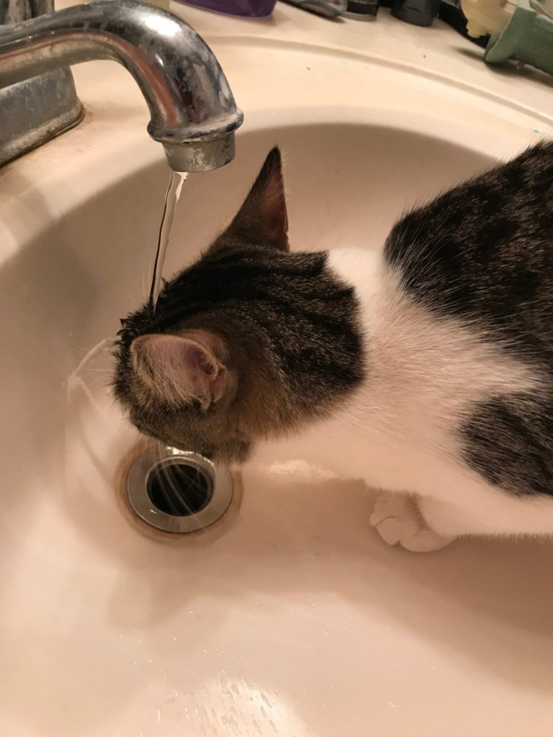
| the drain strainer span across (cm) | 5.7 |
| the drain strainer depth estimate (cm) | 50.3 |
